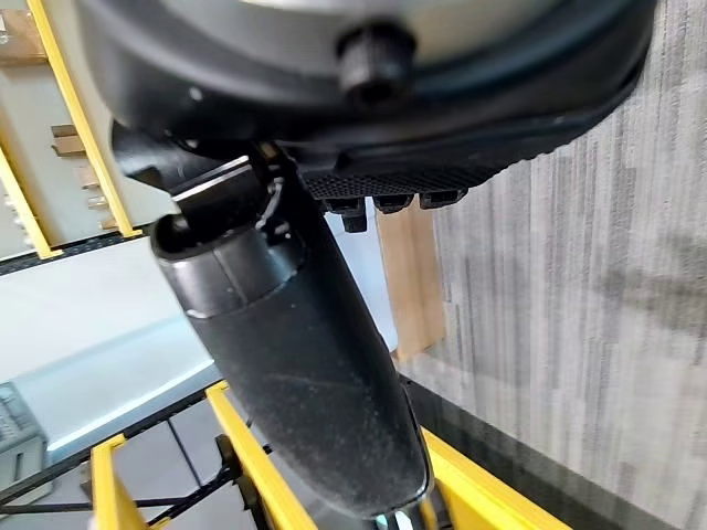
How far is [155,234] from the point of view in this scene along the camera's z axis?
0.066 meters

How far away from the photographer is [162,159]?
0.198ft

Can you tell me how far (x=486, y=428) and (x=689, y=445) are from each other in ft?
1.675

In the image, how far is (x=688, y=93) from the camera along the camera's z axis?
0.445 meters

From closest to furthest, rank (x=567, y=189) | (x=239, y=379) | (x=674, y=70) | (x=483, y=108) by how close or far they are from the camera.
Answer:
(x=483, y=108)
(x=239, y=379)
(x=674, y=70)
(x=567, y=189)

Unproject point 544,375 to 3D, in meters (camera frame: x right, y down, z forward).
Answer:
(0.469, 0.243, 0.810)

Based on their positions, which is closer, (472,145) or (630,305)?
(472,145)

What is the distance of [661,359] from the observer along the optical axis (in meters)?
0.604

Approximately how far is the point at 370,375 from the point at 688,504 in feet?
3.216

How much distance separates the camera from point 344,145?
60 mm

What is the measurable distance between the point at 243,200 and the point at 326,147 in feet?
0.061

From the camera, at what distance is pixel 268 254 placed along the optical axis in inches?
2.54

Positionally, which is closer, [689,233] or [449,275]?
[689,233]

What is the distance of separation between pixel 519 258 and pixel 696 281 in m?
0.290

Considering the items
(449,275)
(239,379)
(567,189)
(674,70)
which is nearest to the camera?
(239,379)

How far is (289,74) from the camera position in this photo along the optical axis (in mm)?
48

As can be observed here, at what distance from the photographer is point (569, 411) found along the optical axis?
0.789 m

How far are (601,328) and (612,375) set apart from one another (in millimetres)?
108

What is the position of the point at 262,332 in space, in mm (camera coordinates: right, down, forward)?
(-19, 12, 70)

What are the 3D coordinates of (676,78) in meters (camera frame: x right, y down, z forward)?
(0.450, -0.274, 0.448)

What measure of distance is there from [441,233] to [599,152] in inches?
15.25

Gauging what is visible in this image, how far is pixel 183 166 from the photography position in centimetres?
6.1

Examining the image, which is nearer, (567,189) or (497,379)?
(567,189)
